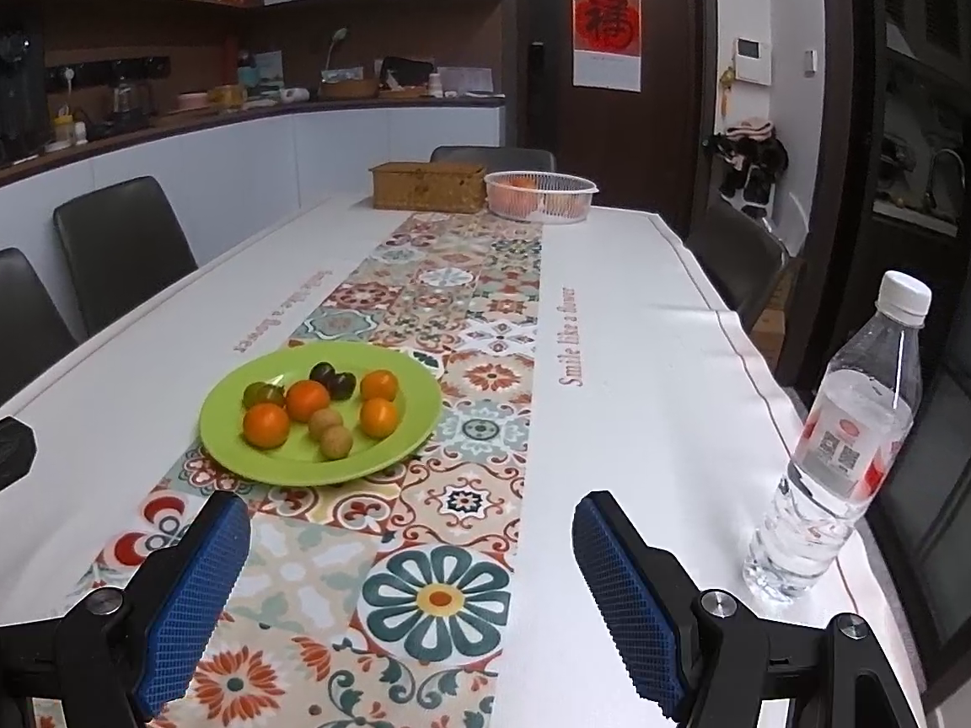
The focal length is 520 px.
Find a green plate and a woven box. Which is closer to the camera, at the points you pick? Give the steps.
Green plate: at (396, 439), depth ≈ 41.9 cm
Woven box: at (427, 186), depth ≈ 115.2 cm
Depths: 41.9 < 115.2
Answer: green plate
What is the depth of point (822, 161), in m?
1.361
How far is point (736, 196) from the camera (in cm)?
181.7
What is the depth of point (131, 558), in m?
0.319
